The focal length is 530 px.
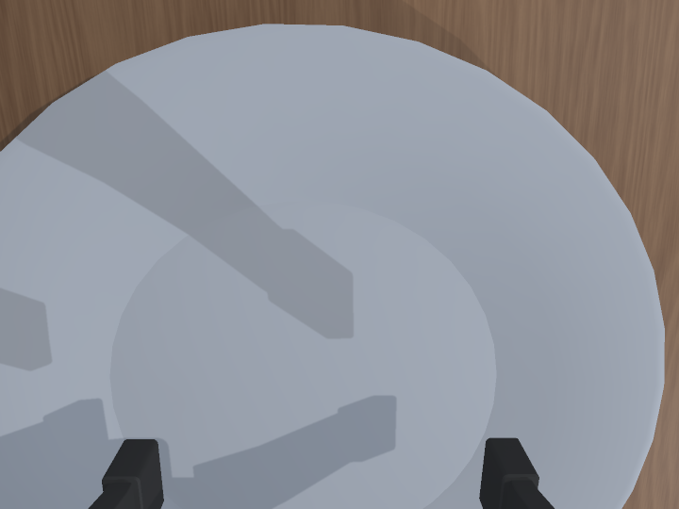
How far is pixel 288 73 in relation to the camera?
0.488 feet

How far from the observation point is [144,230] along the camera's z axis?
0.555ft

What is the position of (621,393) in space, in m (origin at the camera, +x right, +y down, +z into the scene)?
(0.097, 0.048, 0.181)

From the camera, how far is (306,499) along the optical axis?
20.3 cm

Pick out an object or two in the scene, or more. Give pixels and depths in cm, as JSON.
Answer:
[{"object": "plate", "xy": [317, 284], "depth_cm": 18.0}]

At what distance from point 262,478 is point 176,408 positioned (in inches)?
1.68

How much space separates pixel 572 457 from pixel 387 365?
7.5cm

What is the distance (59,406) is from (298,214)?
4.20 inches

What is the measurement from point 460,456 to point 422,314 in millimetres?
61

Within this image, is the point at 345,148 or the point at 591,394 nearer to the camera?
the point at 345,148

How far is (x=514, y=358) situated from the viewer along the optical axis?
18.8 cm

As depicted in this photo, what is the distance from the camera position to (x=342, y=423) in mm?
195

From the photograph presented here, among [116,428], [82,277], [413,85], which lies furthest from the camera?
[116,428]

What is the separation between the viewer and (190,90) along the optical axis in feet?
0.488

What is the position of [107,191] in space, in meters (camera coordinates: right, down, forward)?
(-0.070, -0.019, 0.160)

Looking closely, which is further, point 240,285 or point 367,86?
point 240,285

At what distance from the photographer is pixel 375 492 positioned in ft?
0.669

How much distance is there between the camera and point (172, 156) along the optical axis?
159 millimetres
